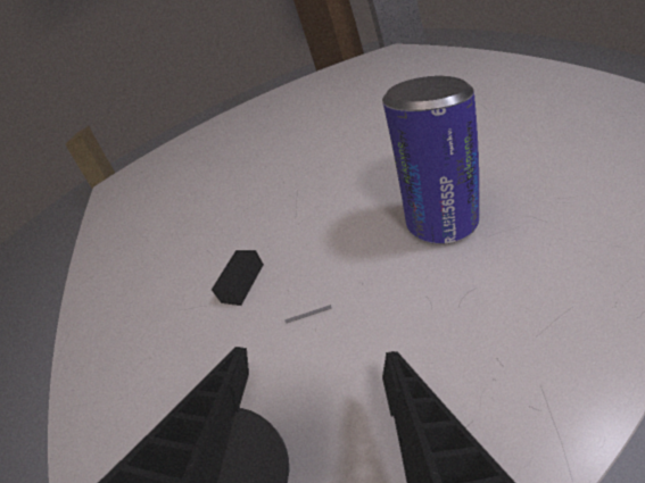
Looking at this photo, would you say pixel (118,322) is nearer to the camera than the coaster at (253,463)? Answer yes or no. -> No
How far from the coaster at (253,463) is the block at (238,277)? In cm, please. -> 15.2
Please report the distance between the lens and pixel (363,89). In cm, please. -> 64.1
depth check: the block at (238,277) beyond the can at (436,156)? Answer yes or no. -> Yes
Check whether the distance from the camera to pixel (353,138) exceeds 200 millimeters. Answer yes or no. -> Yes
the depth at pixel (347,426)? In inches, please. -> 7.1
